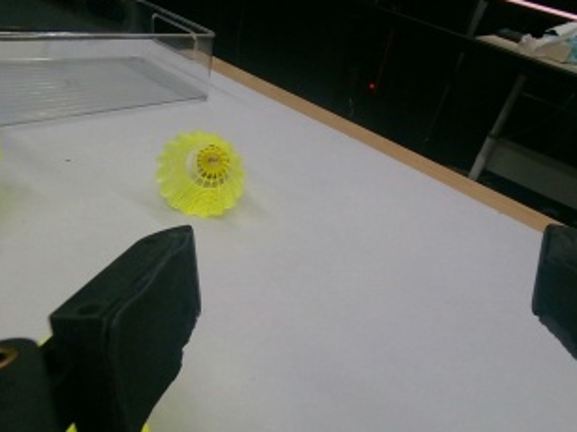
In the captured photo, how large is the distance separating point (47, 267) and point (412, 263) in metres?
0.248

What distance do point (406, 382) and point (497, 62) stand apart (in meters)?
1.054

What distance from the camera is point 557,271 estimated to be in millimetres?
81

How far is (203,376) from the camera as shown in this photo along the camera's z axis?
0.211 m

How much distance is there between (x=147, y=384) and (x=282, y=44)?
1.768m

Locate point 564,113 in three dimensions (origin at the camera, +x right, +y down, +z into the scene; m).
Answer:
(1.038, -0.387, 1.433)

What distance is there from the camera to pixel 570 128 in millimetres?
1439

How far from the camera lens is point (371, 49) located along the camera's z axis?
1945 mm

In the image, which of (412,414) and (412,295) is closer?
(412,414)

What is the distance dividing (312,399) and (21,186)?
0.253 meters

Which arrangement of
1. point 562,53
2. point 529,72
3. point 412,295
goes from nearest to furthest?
point 412,295 → point 529,72 → point 562,53

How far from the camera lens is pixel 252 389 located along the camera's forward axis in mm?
209

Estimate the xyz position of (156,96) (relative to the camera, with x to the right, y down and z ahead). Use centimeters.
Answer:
(-14.4, -13.2, 46.8)

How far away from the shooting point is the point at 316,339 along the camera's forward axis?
24.2 centimetres

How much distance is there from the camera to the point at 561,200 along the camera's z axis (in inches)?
59.77

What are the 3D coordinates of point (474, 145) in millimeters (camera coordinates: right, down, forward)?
(787, -299, 1657)

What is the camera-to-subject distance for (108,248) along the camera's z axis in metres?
0.273

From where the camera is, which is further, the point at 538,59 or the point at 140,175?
the point at 538,59

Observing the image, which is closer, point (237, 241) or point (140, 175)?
point (237, 241)

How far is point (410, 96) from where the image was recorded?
1.865m

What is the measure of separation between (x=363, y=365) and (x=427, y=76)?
179.9 cm

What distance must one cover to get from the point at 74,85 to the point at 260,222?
0.224m

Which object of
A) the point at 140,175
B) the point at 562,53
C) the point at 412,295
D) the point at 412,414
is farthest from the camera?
the point at 562,53
